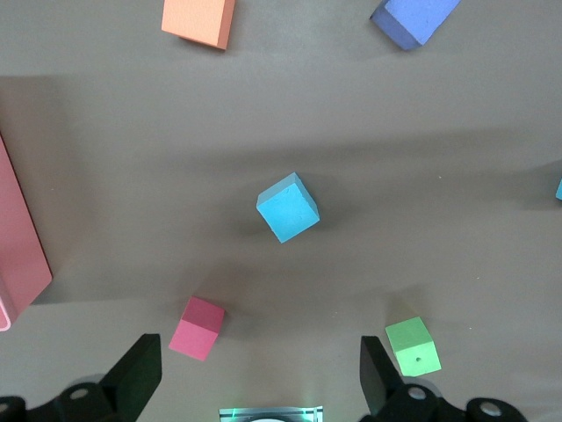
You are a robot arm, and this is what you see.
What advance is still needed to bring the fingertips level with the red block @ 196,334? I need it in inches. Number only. 13
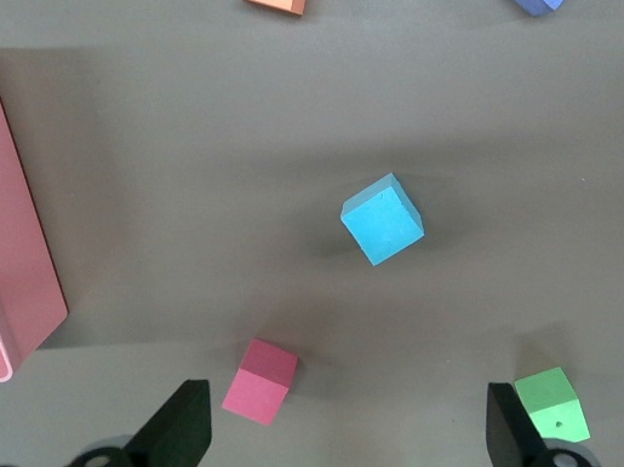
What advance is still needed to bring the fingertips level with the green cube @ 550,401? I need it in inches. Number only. 14
